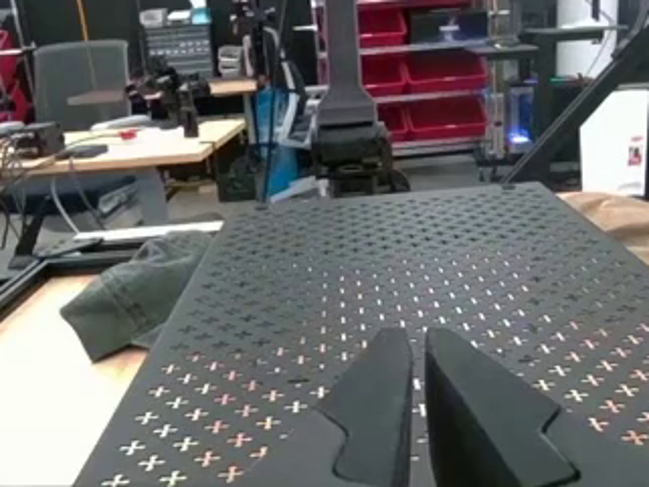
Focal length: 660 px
Q1. Determine whether the point at (x=470, y=401) is positioned farther from the camera than the point at (x=435, y=142).
A1. Nope

Q2. How far into the scene is the point at (x=108, y=138), counting from the camera? (in m) Reply in plain English.
A2. Depth: 2.39 meters.

Q3. From the camera's point of view, which is nearer: the point at (x=320, y=433) or the point at (x=15, y=23)? Reply in plain English.
A3. The point at (x=320, y=433) is in front.

Q4. How far is the point at (x=423, y=31) from where the picture was taken? (in m) Reply in plain English.
A4. It's roughly 4.56 meters from the lens.

Q5. Give me the range from the camera to the point at (x=373, y=41). (in m) Reply in plain English.
A5. That's 4.59 meters.

Q6. How far from the point at (x=423, y=31) is the point at (x=435, y=142)? (in m) Reply in plain English.
A6. Roughly 0.78 meters.

Q7. Next, the distance between the point at (x=15, y=23) and the point at (x=320, y=433). (in m) Reply in plain English.
A7. Roughly 5.63 meters in a straight line.

